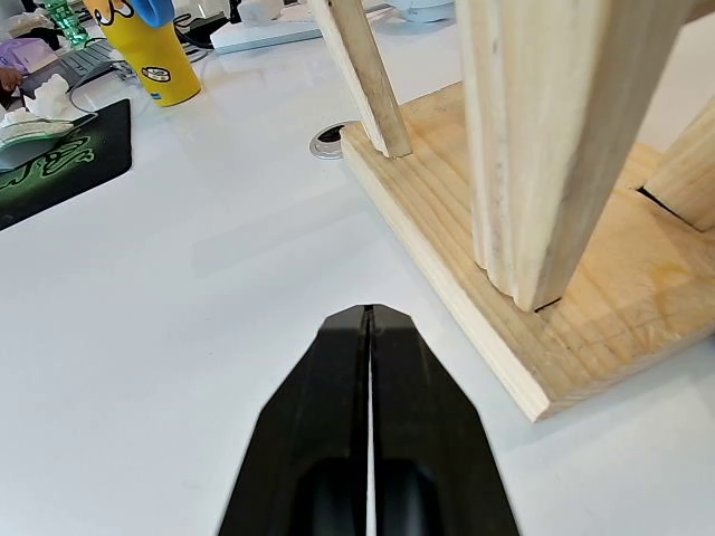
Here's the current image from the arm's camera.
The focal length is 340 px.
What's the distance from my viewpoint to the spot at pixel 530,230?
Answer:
The spot at pixel 530,230 sits about 10.1 cm away.
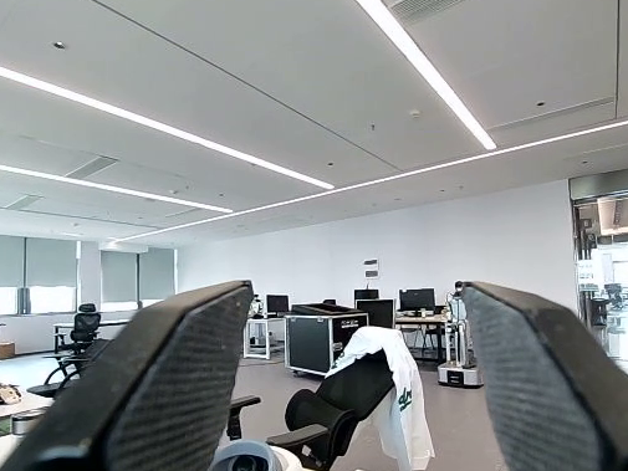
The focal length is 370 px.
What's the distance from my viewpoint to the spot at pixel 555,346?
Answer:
The spot at pixel 555,346 sits about 5.7 cm away.
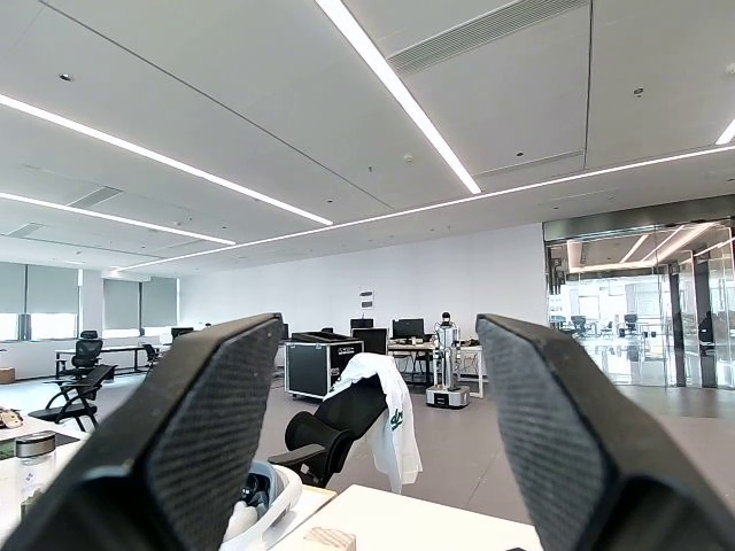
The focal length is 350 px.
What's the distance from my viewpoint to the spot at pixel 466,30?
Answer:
The spot at pixel 466,30 sits about 202.5 cm away.
